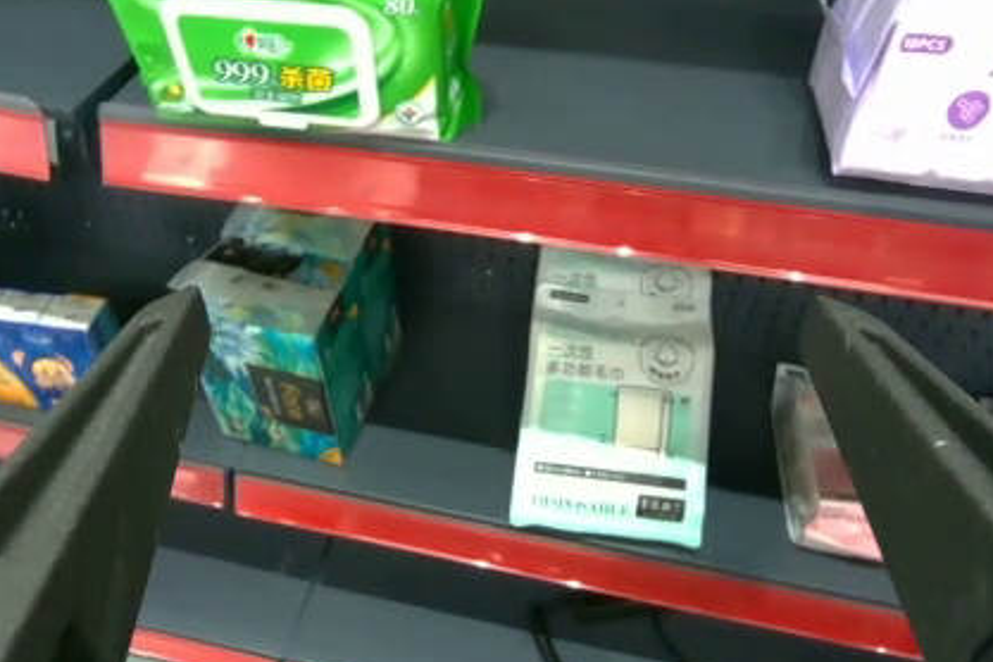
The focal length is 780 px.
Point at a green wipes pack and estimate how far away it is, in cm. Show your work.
Location: (286, 22)
Edges: (118, 23), (475, 32)
Size in the image = sqrt((475 - 118)^2 + (32 - 23)^2) = 357 px
True size: about 19.1 cm
Distance = focal length * true size / size in the image = 780 * 19.1 / 357 = 41.7 cm
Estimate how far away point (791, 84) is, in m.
0.497
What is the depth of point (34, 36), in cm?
51.8
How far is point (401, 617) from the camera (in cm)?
98.9
